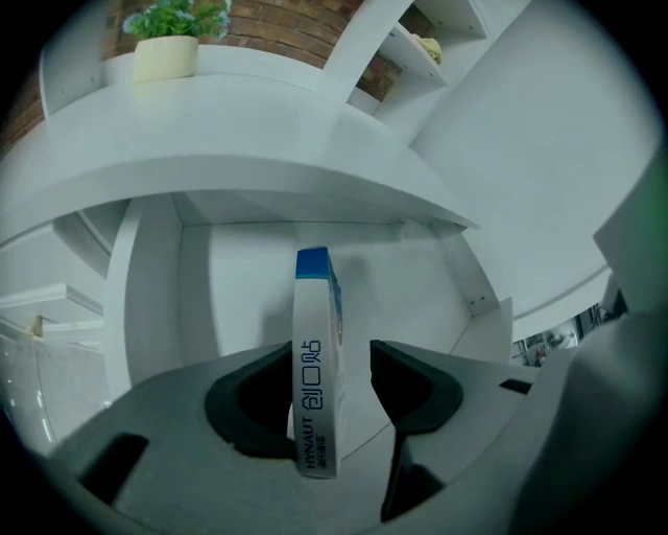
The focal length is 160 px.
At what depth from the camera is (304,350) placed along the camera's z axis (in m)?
0.072

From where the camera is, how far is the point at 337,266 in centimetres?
20.3

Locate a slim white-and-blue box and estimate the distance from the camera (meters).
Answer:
(312,303), 0.085 meters

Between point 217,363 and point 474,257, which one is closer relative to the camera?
point 217,363

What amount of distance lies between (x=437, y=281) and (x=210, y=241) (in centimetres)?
40.1

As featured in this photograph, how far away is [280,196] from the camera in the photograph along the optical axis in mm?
148

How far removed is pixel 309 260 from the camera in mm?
96

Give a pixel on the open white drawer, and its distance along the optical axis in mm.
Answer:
(235, 281), 138 mm

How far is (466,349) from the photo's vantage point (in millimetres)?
204

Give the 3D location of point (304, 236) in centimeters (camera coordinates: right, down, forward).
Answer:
(-3.9, -3.7, 20.2)

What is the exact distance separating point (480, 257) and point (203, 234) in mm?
816

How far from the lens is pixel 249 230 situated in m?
0.170

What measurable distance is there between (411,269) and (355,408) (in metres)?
0.243

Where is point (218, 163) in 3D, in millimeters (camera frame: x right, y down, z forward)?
(-40, -36, 42)

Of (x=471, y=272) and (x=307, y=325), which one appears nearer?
(x=307, y=325)

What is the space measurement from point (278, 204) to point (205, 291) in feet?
0.375

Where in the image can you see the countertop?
(260, 126)

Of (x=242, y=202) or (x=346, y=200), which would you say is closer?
(x=242, y=202)

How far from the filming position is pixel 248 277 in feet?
0.479

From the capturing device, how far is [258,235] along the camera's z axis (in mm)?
172
